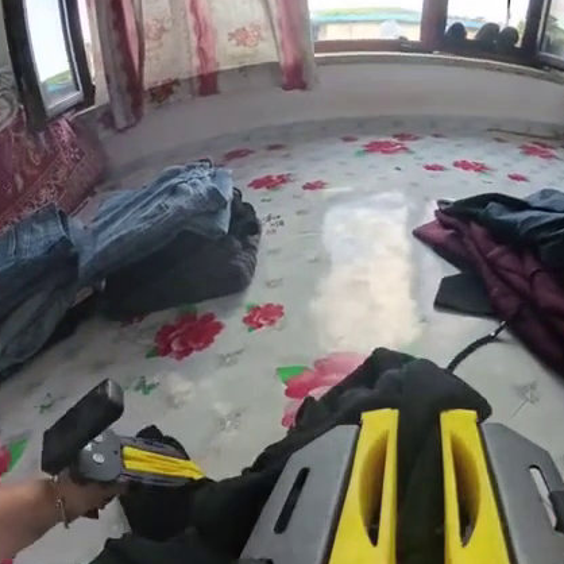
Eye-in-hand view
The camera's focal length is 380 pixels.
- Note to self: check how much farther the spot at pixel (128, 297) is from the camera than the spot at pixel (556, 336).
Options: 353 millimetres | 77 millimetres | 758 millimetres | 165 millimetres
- 353 millimetres
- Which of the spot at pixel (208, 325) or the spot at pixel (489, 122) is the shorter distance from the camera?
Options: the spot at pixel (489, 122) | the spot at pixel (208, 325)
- the spot at pixel (208, 325)
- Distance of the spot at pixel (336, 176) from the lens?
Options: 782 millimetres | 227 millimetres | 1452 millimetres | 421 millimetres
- 1452 millimetres
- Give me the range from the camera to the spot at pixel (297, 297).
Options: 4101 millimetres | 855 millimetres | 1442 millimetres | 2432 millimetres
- 855 millimetres
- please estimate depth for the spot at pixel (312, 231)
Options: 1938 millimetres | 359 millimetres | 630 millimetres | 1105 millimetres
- 1105 millimetres
